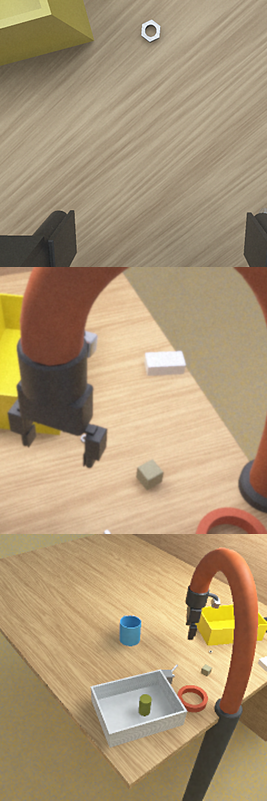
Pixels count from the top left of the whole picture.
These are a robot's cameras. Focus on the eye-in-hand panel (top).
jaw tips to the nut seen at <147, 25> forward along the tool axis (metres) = 0.10
